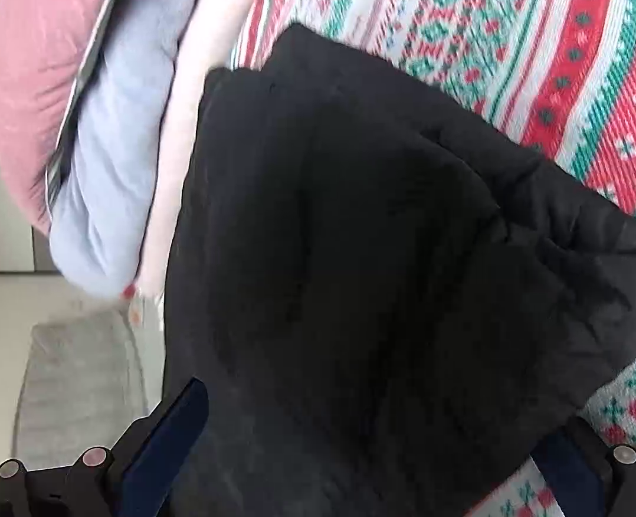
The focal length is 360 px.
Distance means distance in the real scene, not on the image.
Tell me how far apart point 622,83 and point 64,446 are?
1.582 metres

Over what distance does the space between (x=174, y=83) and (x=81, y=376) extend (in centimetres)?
149.6

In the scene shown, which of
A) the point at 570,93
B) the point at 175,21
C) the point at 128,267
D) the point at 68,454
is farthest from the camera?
the point at 68,454

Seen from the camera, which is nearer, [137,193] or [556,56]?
[556,56]

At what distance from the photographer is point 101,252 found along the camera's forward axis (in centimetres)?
57.1

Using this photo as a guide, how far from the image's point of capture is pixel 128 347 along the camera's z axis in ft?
5.030

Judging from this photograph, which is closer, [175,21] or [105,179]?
[175,21]

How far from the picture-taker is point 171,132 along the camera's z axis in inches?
15.34

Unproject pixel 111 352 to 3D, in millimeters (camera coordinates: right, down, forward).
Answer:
(-969, 423, 1483)

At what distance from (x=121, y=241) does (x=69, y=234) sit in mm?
133

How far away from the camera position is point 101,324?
1628 mm

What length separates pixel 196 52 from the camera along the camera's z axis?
0.310 metres

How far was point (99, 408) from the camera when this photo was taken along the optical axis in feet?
3.954

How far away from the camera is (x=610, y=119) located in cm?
7.7

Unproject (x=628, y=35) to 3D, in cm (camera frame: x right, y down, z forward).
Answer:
(9.0, -6.9, 6.4)

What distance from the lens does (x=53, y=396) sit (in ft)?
3.849

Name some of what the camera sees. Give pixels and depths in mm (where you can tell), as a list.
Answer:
- jacket [389,272]
- pink pillow [45,54]
- pale blue blanket [122,124]: 363 mm

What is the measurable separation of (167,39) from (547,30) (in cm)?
32.7
